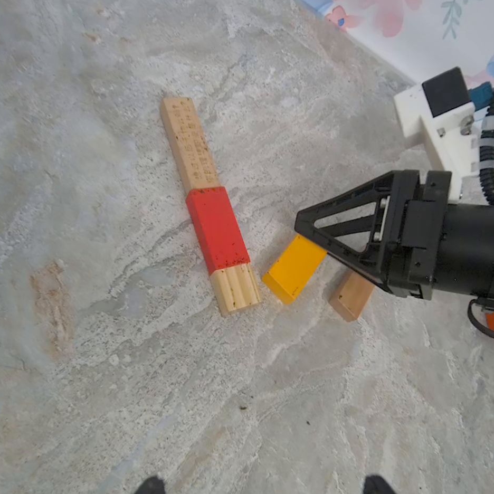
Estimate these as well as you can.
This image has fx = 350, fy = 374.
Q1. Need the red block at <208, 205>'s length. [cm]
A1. 5.8 centimeters

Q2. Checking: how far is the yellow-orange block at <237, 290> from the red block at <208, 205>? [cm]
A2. 6.3 centimeters

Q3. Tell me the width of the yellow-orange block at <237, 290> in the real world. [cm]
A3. 3.1 centimeters

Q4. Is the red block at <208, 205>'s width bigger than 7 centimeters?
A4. no

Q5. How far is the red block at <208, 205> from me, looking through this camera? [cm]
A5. 26.0 centimeters

